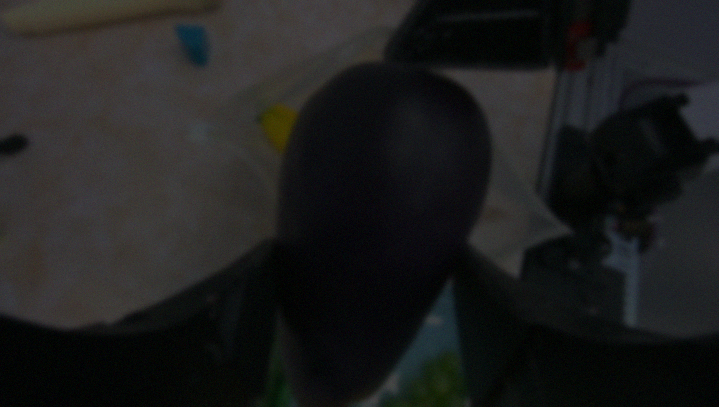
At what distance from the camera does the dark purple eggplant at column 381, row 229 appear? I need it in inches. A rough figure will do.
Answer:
4 in
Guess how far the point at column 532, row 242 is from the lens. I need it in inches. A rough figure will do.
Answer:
16 in
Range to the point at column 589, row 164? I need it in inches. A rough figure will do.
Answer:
15 in
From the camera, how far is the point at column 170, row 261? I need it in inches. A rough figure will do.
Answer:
14 in
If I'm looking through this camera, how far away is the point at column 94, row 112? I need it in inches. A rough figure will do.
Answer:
16 in
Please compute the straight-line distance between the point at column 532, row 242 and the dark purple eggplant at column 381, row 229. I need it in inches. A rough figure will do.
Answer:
14 in
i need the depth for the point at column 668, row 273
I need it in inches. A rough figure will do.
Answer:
17 in
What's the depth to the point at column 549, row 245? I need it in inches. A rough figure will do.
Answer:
16 in
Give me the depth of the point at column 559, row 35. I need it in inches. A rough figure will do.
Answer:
6 in
